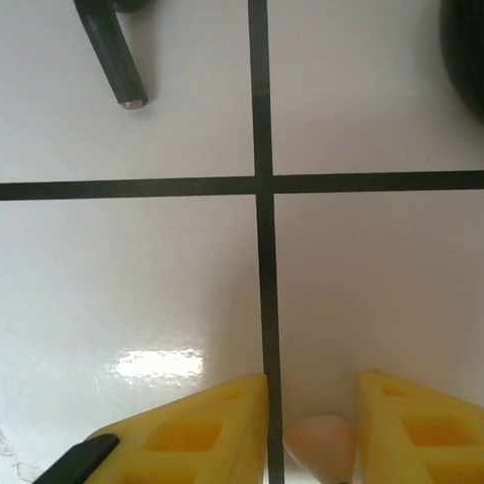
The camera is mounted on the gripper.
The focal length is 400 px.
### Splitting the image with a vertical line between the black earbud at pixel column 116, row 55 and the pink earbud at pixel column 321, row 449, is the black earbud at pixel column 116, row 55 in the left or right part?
left

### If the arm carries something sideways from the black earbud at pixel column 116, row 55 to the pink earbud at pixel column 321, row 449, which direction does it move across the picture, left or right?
right

